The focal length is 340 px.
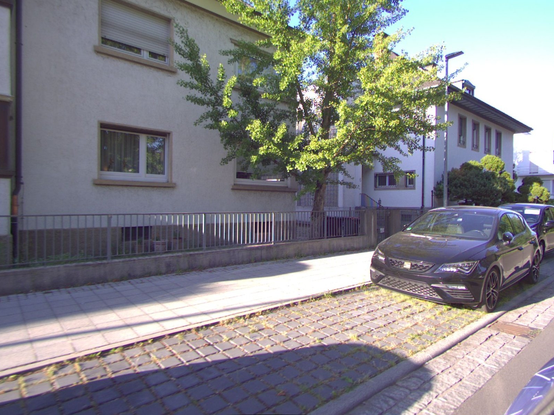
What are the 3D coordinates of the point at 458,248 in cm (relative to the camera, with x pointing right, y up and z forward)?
(257, -56, 492)

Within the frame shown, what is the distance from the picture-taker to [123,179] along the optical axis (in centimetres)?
861

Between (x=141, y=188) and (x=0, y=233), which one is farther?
(x=141, y=188)

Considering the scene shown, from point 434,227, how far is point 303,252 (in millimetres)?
3401

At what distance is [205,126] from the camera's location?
927 centimetres

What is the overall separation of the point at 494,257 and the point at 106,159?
28.6 ft

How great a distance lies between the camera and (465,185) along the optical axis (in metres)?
18.6

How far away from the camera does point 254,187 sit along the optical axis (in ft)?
37.1

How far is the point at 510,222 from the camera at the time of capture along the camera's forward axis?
588cm

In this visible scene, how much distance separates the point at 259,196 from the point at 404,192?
13.2 metres

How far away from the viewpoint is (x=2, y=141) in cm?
638

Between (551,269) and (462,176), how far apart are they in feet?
39.1

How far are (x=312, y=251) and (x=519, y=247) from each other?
4.47 metres

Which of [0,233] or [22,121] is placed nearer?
[0,233]

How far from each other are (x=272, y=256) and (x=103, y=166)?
495 centimetres

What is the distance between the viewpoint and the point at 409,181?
21.5 meters

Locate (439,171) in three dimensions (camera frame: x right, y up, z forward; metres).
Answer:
(9.56, 2.04, 20.42)

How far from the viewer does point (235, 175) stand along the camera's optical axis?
43.8 ft

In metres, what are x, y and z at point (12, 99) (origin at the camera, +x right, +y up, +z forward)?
(-5.03, 1.98, 6.42)

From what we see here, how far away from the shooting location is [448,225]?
6.10 meters

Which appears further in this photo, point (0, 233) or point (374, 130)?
point (374, 130)

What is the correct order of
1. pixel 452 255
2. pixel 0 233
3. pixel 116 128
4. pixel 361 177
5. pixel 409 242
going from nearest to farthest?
pixel 452 255
pixel 409 242
pixel 0 233
pixel 116 128
pixel 361 177

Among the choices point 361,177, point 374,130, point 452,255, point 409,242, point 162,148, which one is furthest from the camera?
point 361,177
